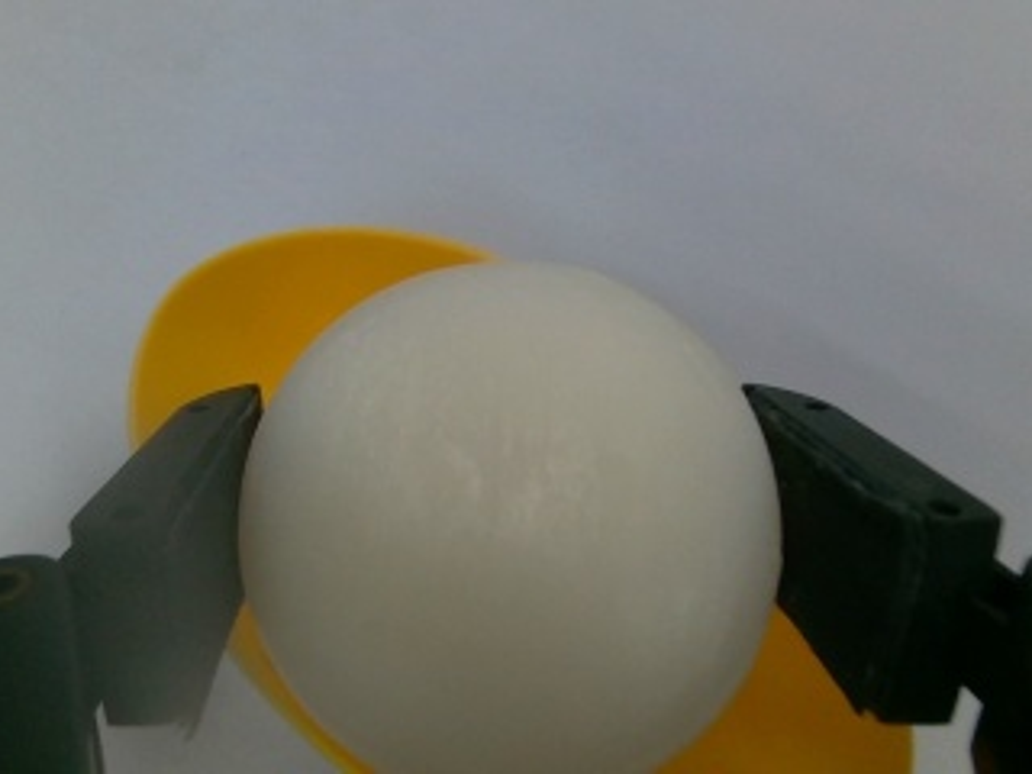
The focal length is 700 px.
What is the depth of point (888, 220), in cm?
16.7
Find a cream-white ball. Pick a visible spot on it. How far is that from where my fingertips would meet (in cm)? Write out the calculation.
Where the fingertips would meet: pixel (492, 427), depth ≈ 11.2 cm
Cream-white ball: pixel (511, 514), depth ≈ 7.0 cm
Ahead = object depth − fingertip depth = 7.0 − 11.2 = -4.2 cm
Right of the fingertips ≈ -0.1 cm
Down from the fingertips ≈ 0.6 cm
Straight-line distance = √(ahead² + right² + down²) = √((-4.2)² + (-0.1)² + 0.6²) = 4.2 cm
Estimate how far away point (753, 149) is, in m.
0.176
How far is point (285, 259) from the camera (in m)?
0.123
